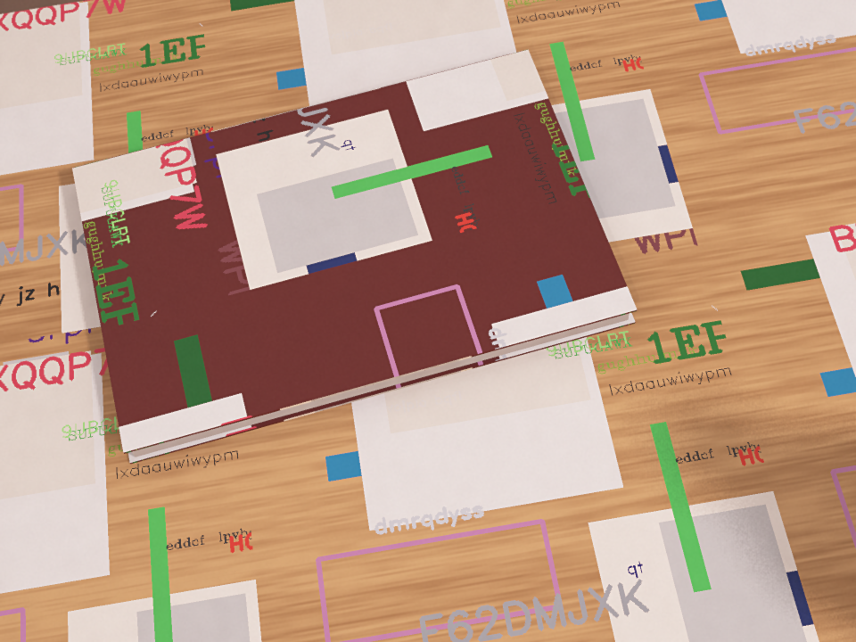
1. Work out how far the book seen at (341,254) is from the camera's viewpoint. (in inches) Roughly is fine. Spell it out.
Nineteen inches
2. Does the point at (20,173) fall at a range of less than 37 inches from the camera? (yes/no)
Yes
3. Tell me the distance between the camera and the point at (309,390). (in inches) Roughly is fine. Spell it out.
Eighteen inches
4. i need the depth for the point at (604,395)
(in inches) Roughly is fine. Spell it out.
Eighteen inches
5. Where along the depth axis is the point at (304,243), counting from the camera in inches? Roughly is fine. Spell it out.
Nineteen inches
